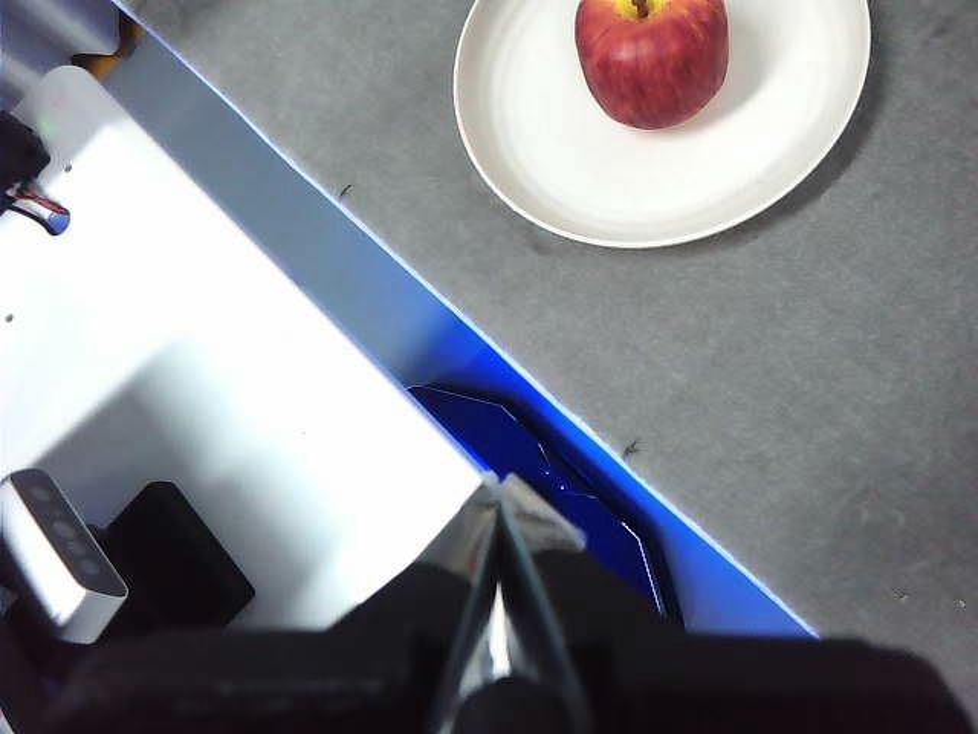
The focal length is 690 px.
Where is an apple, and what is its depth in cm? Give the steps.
Location: (653, 57)
Opposite edges: (581, 64), (726, 64)
Size in pixels = 726 - 581 = 145 px
Real size ≈ 6.6 cm
Depth = focal length · real size / size in pixels = 690 · 6.6 / 145 = 31.4 cm
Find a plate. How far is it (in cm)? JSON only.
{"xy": [581, 152], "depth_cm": 36.9}
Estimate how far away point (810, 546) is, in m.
0.304
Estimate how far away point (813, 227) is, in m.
0.332
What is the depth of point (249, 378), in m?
0.394
